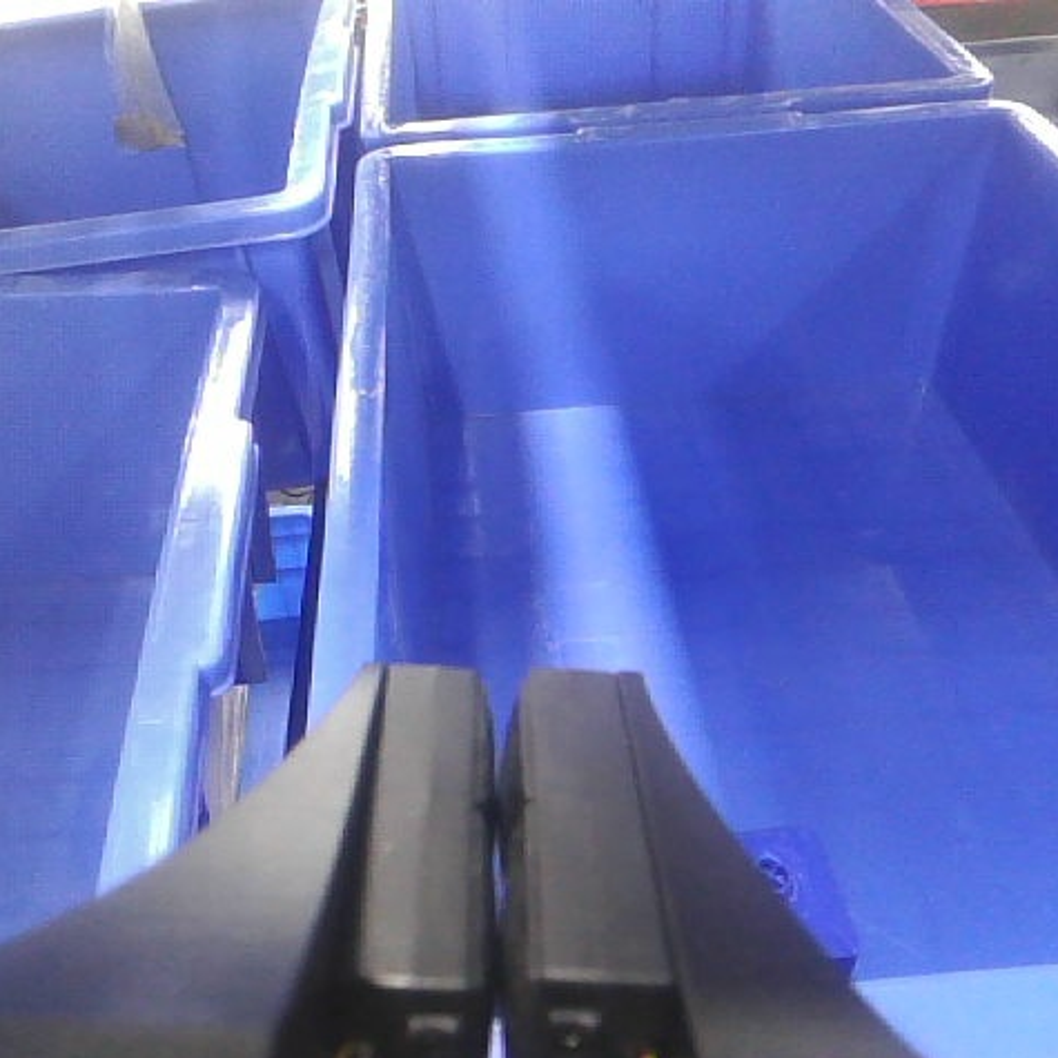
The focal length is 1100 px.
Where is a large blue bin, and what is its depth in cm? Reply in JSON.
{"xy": [457, 67], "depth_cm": 86.9}
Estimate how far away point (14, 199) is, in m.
0.797
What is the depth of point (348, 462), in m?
0.370
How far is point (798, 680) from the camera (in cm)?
49.9
